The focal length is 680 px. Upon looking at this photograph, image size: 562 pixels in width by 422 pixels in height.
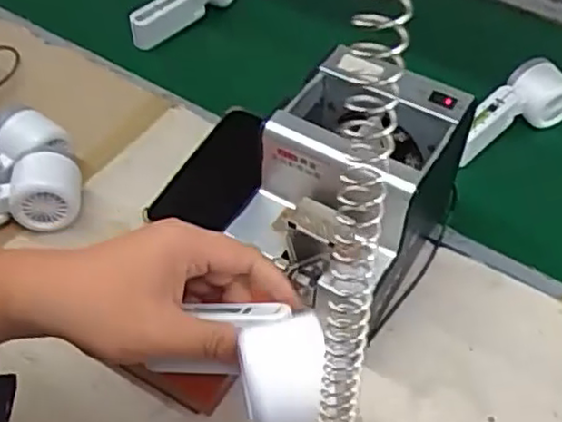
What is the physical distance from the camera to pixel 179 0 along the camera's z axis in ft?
2.782

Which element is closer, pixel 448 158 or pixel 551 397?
pixel 551 397

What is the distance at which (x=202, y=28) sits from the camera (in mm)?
906

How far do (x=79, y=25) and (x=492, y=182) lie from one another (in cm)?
91.6

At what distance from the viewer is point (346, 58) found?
21.95 inches

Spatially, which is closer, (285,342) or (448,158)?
(285,342)

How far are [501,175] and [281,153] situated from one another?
424mm

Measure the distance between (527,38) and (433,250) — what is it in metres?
0.446

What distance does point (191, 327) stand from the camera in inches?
15.63

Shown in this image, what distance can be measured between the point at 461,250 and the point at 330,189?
0.172m

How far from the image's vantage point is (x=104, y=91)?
78.0cm

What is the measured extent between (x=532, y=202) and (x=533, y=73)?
0.600 ft

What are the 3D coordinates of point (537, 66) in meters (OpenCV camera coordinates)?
(0.280, -0.158, 0.728)

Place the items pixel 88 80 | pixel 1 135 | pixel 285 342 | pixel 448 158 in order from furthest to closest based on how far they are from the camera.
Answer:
pixel 88 80 → pixel 1 135 → pixel 448 158 → pixel 285 342

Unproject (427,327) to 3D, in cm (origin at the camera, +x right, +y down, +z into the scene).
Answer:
(11.9, 9.5, 55.0)

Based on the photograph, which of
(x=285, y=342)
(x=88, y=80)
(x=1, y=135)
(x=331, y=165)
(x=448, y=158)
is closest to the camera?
(x=285, y=342)

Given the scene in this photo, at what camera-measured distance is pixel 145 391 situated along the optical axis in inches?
20.40

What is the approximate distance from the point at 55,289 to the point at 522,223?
63.5cm

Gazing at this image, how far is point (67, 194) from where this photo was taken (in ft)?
1.981

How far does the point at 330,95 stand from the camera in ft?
1.808

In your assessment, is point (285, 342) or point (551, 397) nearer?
point (285, 342)

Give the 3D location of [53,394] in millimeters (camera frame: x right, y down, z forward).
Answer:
(-169, 136, 509)

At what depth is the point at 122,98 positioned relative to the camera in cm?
76.8
